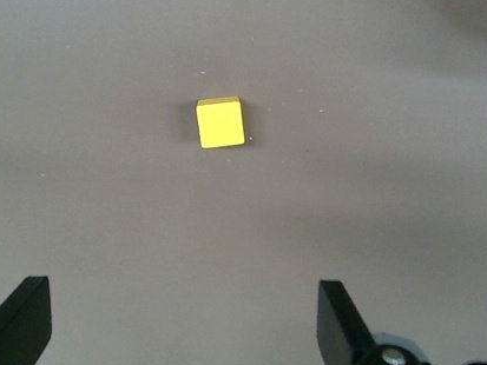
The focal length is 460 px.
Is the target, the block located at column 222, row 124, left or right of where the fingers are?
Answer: right
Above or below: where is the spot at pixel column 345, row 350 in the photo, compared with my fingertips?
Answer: below
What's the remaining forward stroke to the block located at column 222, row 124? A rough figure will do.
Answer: 14 in
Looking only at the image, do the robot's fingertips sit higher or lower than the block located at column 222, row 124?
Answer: lower
